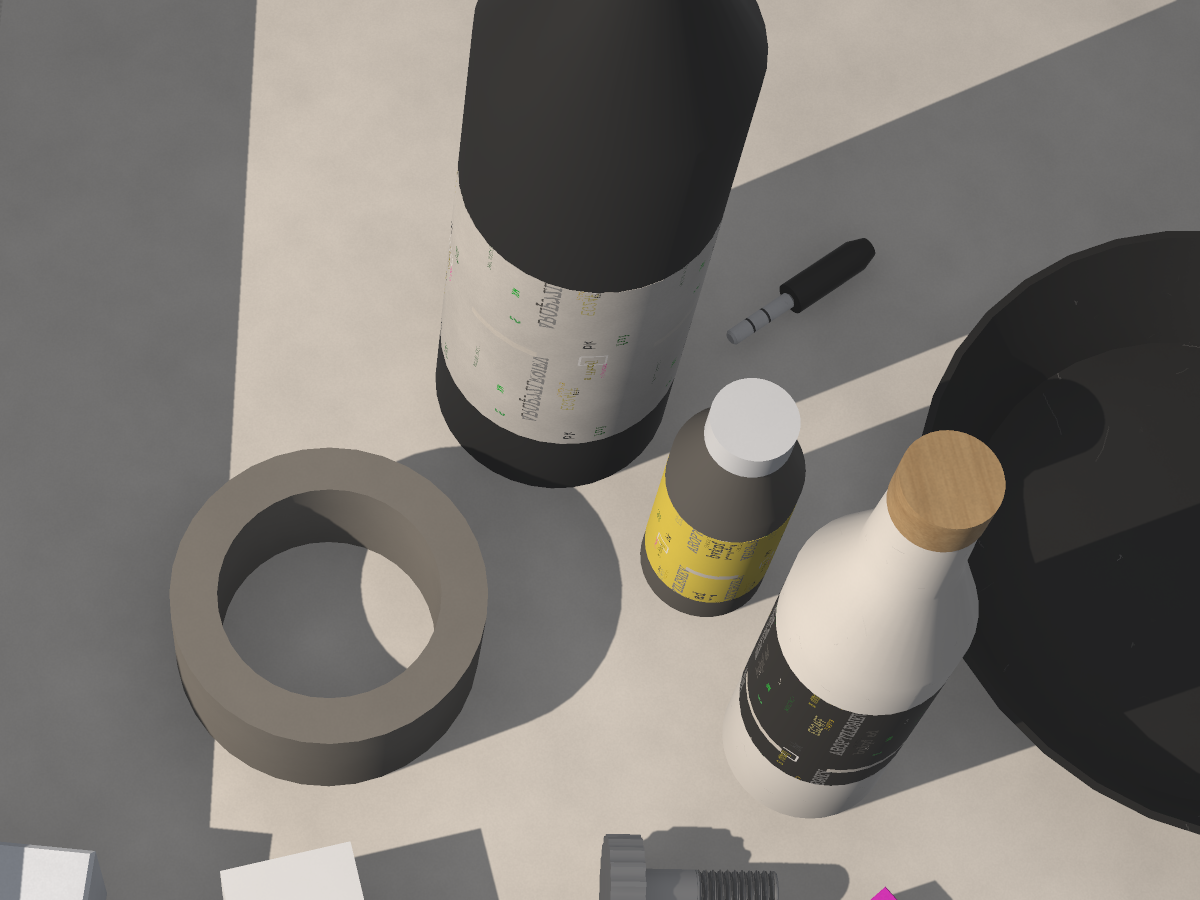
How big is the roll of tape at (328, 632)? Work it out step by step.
Actual span ≈ 11.7 cm
Edge pixels: (328, 448), (328, 785)
Apparent span = 785 − 448 = 337 px
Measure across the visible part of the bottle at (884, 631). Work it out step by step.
Actual span ≈ 5.8 cm
Edge pixels: (791, 568), (949, 675)
Apparent span = √((949 − 791)² + (675 − 568)²) = 191 px
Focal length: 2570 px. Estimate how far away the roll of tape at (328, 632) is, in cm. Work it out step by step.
Distance from the camera = focal length × actual span ÷ apparent span = 2570 × 11.7 ÷ 337 = 89.2 cm
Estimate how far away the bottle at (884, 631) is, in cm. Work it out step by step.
Distance from the camera = focal length × actual span ÷ apparent span = 2570 × 5.8 ÷ 191 = 78.0 cm
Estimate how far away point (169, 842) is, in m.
0.882
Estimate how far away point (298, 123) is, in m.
1.004
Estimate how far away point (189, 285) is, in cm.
97.0
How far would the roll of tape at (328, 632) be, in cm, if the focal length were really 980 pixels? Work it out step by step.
Distance from the camera = focal length × actual span ÷ apparent span = 980 × 11.7 ÷ 337 = 34.0 cm
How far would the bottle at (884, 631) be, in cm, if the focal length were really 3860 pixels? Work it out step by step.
Distance from the camera = focal length × actual span ÷ apparent span = 3860 × 5.8 ÷ 191 = 117.2 cm
